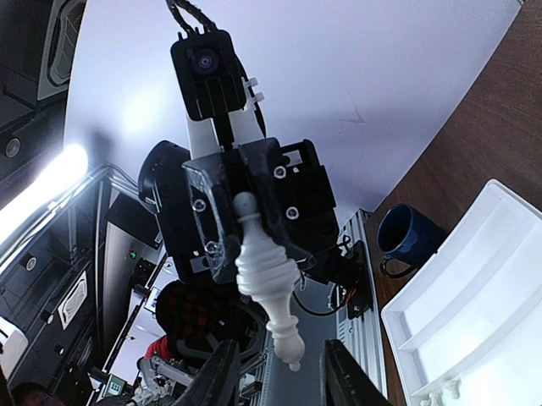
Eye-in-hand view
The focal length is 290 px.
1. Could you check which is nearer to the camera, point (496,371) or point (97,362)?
point (496,371)
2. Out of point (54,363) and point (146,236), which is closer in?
point (146,236)
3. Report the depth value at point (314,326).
68.1 centimeters
